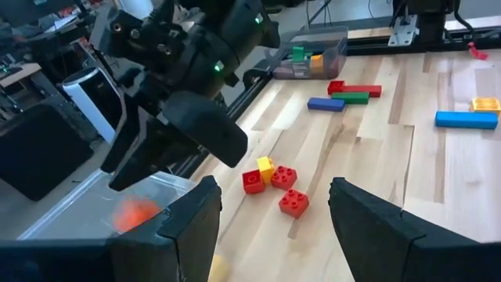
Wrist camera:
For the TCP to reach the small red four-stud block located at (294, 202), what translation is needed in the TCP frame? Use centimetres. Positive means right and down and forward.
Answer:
+4.9, +14.7, +21.5
